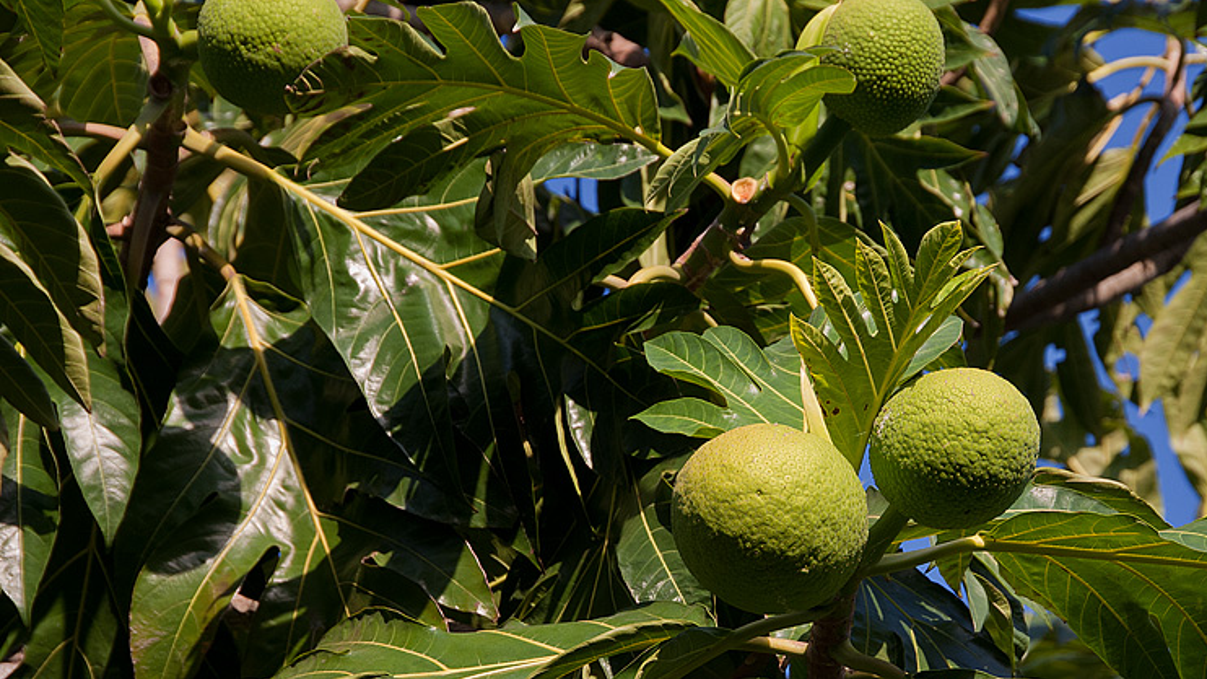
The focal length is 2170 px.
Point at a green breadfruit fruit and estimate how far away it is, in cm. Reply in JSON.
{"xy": [770, 518], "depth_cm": 133.8}
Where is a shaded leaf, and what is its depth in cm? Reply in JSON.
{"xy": [475, 91], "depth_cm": 179.4}
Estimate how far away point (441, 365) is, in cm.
185.6
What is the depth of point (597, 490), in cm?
188.3
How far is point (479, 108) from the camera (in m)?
1.813
